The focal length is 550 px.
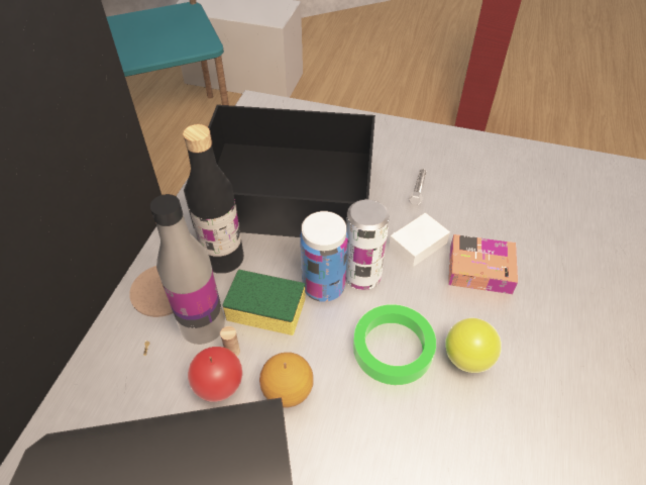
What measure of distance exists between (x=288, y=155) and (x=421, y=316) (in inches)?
15.47

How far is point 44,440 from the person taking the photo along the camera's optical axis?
9.91 inches

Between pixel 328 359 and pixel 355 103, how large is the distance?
206.7 centimetres

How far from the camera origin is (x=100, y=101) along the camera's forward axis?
110.6cm

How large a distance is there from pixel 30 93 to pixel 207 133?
471 mm

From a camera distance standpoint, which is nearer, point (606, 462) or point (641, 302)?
point (606, 462)

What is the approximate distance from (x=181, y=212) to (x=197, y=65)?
87.66 inches

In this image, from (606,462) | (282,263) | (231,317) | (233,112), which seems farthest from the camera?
(233,112)

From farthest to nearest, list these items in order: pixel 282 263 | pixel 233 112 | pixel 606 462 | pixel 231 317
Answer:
pixel 233 112
pixel 282 263
pixel 231 317
pixel 606 462

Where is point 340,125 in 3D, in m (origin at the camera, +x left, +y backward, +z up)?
(-0.030, -0.922, 0.195)

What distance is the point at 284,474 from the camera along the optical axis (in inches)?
8.78

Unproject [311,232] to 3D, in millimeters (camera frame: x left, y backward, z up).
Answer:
(14, -679, 12)

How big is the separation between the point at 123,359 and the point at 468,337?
434 millimetres

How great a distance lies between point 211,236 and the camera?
73.4 cm

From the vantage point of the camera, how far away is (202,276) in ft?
2.062

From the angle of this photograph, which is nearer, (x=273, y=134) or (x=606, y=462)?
(x=606, y=462)

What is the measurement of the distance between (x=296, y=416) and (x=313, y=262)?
18.8 centimetres

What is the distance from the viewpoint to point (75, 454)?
235 mm

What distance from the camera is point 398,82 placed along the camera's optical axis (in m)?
2.718

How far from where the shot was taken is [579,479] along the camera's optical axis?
0.612m

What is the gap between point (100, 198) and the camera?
117.6cm

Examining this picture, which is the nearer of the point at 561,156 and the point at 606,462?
the point at 606,462

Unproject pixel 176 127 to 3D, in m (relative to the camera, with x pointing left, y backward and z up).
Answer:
(0.663, -2.487, 0.517)
